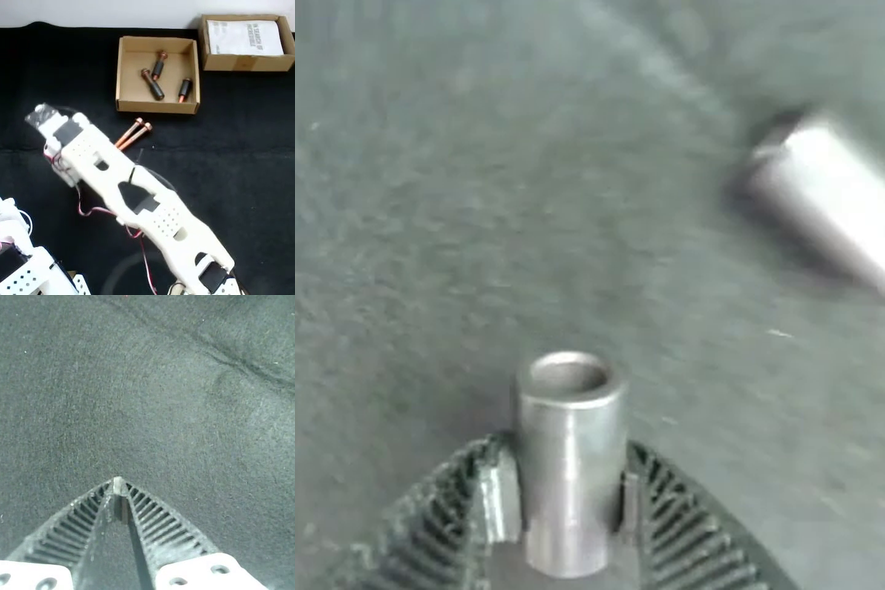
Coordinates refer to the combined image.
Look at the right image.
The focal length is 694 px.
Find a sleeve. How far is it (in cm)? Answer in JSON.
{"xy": [569, 429], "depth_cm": 11.5}
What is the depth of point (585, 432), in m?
0.115
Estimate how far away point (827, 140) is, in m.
0.130
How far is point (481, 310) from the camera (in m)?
0.151
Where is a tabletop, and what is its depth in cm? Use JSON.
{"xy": [324, 221], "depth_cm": 14.6}
